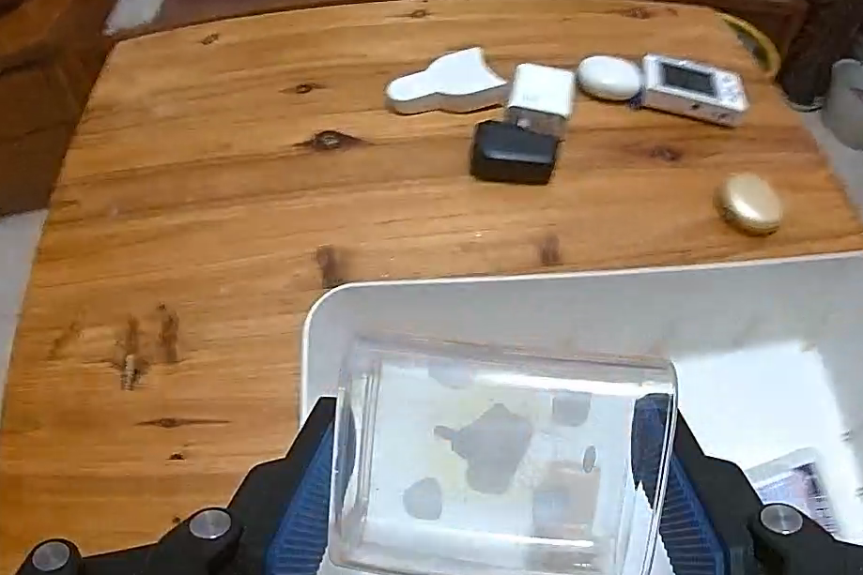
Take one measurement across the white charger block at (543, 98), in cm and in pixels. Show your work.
Physical size ≈ 4.6 cm
Edge pixels: (510, 92), (572, 105)
Size in pixels = sqrt((572 - 510)^2 + (105 - 92)^2) = 63 px
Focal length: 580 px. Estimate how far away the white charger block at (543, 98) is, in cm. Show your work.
Distance from the camera = focal length * physical size / size in pixels = 580 * 4.6 / 63 = 42.3 cm
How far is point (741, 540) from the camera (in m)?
0.069
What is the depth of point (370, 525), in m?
0.089
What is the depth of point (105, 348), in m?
0.290
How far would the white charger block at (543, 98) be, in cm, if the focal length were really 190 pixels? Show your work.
Distance from the camera = focal length * physical size / size in pixels = 190 * 4.6 / 63 = 13.9 cm
